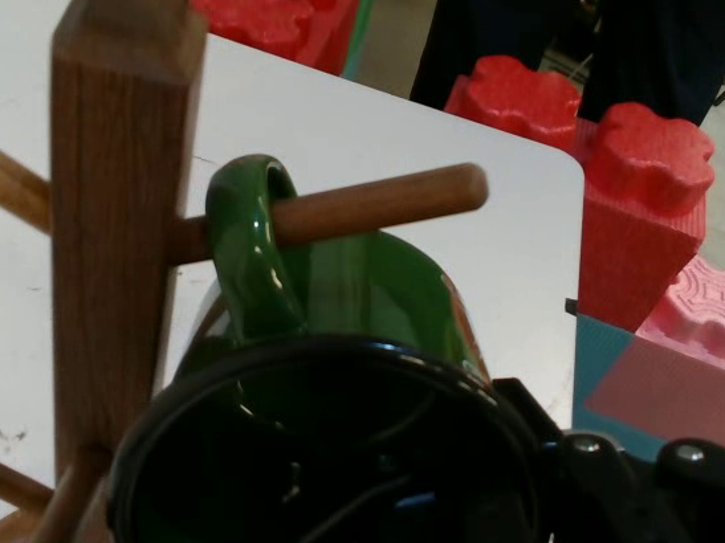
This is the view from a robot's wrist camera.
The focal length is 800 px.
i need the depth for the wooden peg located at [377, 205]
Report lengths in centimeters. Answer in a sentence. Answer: Measured from the camera, the wooden peg located at [377, 205] is 14.5 cm away.
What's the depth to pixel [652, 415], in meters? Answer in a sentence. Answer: In camera coordinates, pixel [652, 415] has a depth of 1.006 m.
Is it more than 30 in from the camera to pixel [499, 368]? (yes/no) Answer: No.
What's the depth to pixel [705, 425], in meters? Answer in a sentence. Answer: The camera sees pixel [705, 425] at a depth of 0.991 m.
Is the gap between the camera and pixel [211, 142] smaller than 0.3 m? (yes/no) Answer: No.
